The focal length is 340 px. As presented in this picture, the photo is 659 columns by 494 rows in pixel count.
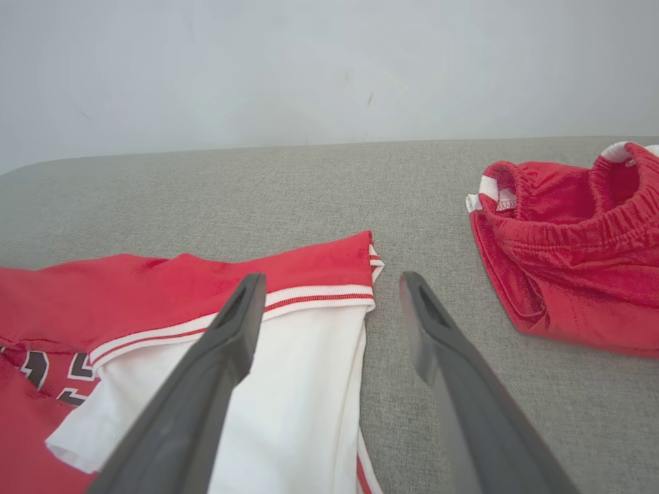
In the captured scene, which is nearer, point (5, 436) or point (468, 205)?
point (5, 436)

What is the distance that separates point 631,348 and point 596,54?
0.423 m

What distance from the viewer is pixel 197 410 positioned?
0.065m

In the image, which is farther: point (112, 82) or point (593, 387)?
point (112, 82)

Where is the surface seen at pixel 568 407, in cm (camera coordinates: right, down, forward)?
(11.3, 7.7, 15.4)

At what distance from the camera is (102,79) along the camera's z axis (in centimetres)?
59.0

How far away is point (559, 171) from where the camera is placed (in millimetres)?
226

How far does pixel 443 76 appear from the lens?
18.06 inches

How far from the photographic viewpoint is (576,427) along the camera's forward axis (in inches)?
5.84

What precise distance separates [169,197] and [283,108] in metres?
0.281

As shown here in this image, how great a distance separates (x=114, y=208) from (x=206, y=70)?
304 millimetres

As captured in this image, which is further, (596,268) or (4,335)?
(4,335)

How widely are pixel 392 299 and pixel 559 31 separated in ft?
1.393

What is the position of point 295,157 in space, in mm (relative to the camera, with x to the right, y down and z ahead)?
(-38, -99, 379)

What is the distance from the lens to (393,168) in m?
0.330

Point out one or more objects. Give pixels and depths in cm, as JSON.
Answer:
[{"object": "elastic waistband", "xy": [607, 230], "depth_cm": 15.3}]

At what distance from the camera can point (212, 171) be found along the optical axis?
0.382m

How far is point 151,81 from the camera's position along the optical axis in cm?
57.1
